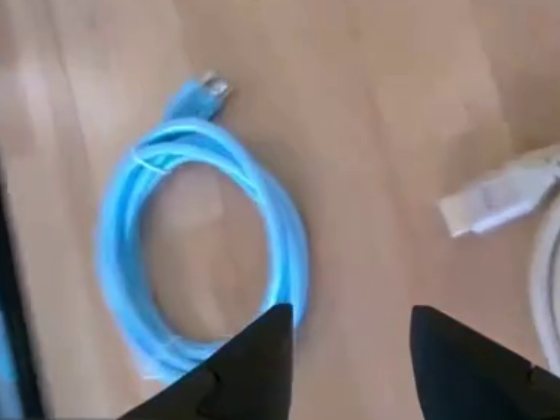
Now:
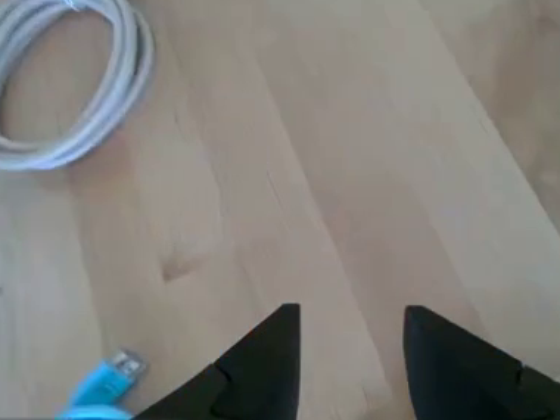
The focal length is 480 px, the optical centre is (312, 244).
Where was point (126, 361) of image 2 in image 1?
[214, 80]
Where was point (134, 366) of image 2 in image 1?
[222, 87]
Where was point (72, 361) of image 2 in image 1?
[163, 89]
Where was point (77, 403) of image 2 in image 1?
[168, 119]
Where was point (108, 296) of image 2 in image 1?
[194, 19]
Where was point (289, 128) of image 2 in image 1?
out of view
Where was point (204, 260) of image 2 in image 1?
out of view
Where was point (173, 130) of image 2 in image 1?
out of view
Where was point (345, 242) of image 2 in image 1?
out of view
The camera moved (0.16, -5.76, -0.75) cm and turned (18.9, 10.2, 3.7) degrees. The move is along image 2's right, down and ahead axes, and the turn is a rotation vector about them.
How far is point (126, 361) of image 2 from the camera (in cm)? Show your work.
Match in image 1: (214, 80)
Lens distortion: small
Without the rotation = (214, 80) rotated by (-18.9, -10.2, -3.7) degrees = (122, 250)
Shift in y = 250 − 361 = -111 px
Pixels from centre = 250 − 244 = 6 px
Depth = (focal length × move down − pixels from centre × move ahead) ÷ shift = (480 × (-5.76) − 6 × (-0.75)) ÷ (-111) = (-2764.8 − (-4.5)) ÷ (-111) = -2760.3 ÷ (-111) = 24.9 cm
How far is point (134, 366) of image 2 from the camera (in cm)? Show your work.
Match in image 1: (222, 87)
Lens distortion: small
Without the rotation = (222, 87) rotated by (-18.9, -10.2, -3.7) degrees = (131, 256)
Shift in y = 256 − 366 = -110 px
Pixels from centre = 256 − 244 = 12 px
Depth = (focal length × move down − pixels from centre × move ahead) ÷ shift = (480 × (-5.76) − 12 × (-0.75)) ÷ (-110) = (-2764.8 − (-9)) ÷ (-110) = -2755.8 ÷ (-110) = 25.1 cm
